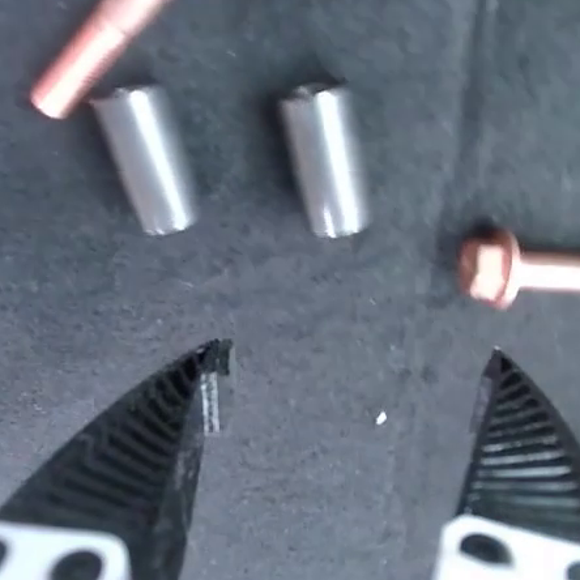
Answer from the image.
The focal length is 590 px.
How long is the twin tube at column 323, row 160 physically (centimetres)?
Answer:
Best guess, 4.2 cm.
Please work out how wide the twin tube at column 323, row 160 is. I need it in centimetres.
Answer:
Close to 1.9 cm.
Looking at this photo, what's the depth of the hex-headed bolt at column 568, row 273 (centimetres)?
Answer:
Its depth is about 18.1 cm.
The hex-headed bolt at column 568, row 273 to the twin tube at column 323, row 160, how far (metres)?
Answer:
The distance is about 0.087 m.
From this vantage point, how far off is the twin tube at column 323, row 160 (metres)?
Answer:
The depth is 0.156 m.
